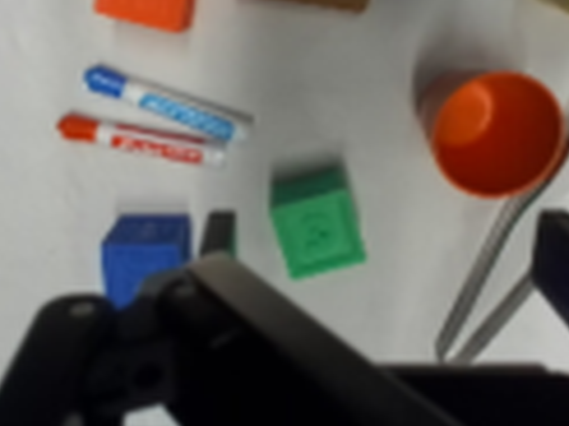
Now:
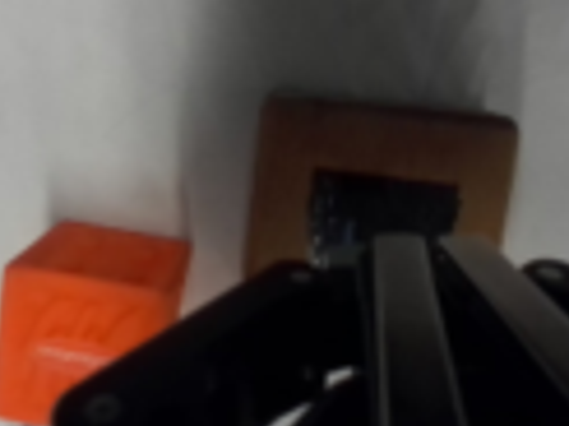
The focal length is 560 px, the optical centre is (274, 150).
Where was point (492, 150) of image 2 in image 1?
out of view
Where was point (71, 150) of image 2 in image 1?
out of view
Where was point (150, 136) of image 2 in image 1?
out of view
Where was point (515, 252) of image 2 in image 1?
out of view
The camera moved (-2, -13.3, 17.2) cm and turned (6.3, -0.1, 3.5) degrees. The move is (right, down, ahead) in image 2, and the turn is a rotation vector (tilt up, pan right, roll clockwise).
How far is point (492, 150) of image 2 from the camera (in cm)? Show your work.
Match in image 1: out of view, so can't triangulate
Depth ~ 19.3 cm
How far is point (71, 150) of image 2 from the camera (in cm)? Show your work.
Match in image 1: out of view, so can't triangulate
Depth ~ 22.9 cm
